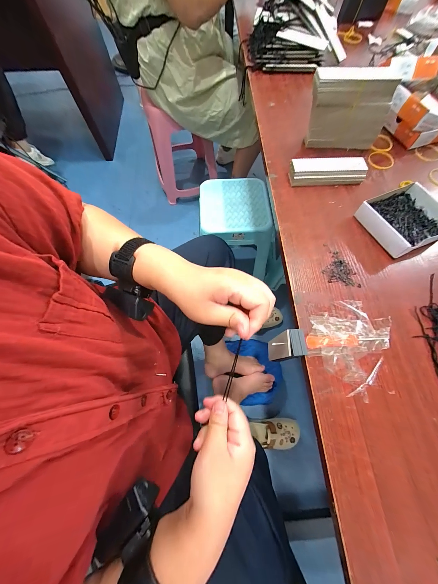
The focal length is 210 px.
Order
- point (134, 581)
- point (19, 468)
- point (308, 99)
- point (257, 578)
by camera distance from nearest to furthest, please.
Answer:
point (19, 468) → point (134, 581) → point (257, 578) → point (308, 99)

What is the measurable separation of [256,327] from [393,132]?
0.539m

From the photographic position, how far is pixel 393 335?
0.265 meters

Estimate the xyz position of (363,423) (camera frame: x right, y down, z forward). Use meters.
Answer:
(0.159, 0.145, 0.227)

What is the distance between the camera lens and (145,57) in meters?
0.726

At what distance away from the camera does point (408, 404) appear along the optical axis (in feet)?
0.771

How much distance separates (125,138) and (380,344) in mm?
2266

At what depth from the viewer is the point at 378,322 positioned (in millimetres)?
273

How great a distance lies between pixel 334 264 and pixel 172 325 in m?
0.324

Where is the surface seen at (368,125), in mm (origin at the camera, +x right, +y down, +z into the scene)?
(269, -299, 368)

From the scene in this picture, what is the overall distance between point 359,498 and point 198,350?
0.824 metres

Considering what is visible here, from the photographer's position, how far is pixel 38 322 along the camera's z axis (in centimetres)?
15.6

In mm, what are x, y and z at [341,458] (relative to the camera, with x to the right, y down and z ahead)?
(128, 174, 215)

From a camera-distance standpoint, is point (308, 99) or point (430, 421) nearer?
point (430, 421)

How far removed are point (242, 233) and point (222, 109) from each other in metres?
0.583

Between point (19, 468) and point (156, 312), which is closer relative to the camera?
point (19, 468)

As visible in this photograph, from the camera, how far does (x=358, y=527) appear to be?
0.192 m

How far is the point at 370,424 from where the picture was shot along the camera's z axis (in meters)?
0.226

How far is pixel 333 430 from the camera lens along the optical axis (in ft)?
0.733

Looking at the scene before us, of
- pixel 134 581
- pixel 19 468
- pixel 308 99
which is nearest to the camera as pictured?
pixel 19 468

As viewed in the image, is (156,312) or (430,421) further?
(156,312)

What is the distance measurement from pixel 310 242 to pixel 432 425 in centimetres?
26.2

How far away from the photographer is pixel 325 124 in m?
0.372
